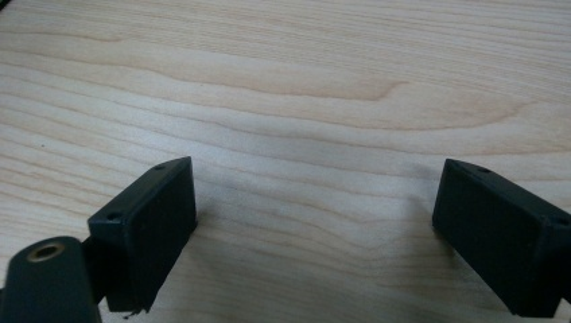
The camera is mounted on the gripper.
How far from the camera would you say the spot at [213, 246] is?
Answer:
About 3.8 inches
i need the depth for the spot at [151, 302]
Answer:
About 2.6 inches
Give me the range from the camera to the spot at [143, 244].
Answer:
About 2.5 inches
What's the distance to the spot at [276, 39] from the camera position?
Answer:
About 5.5 inches
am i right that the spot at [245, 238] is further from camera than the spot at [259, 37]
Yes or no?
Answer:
No
